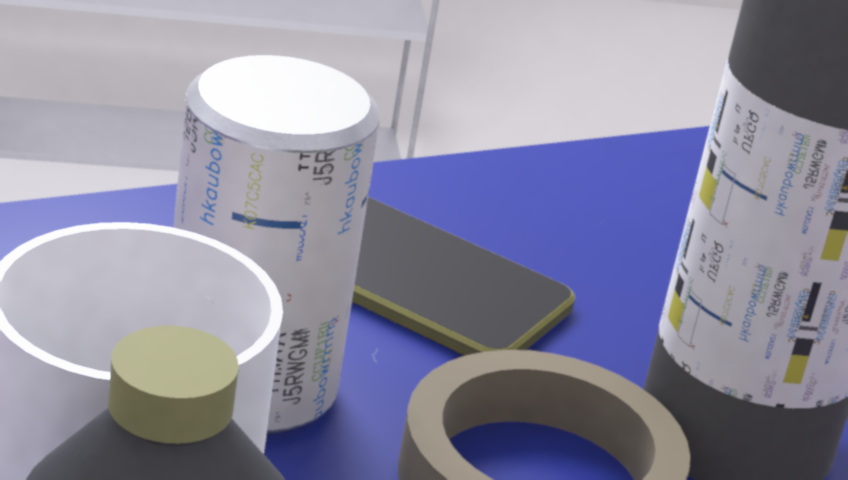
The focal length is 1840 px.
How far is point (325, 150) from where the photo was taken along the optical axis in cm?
60.1

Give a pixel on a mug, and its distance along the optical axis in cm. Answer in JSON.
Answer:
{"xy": [112, 300], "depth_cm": 56.1}

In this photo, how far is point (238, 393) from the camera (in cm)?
50.3

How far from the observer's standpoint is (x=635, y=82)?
294.7 cm

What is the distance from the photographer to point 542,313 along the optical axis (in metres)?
0.744

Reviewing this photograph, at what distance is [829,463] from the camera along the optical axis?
68.5cm

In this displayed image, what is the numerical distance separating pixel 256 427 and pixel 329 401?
0.149 metres

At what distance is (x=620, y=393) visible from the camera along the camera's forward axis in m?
0.673

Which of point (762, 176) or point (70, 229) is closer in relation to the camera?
point (70, 229)

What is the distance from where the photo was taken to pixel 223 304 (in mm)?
554

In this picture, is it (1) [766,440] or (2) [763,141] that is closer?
(2) [763,141]

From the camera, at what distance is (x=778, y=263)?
2.051 ft

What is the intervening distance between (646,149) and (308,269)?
12.80 inches

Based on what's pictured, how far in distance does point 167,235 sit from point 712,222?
0.198 m

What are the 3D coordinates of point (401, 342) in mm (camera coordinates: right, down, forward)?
(-9, 40, 725)

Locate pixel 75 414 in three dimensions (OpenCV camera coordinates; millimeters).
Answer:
(-93, 46, 489)

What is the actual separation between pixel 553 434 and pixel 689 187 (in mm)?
229

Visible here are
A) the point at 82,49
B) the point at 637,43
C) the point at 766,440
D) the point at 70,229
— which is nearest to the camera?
the point at 70,229
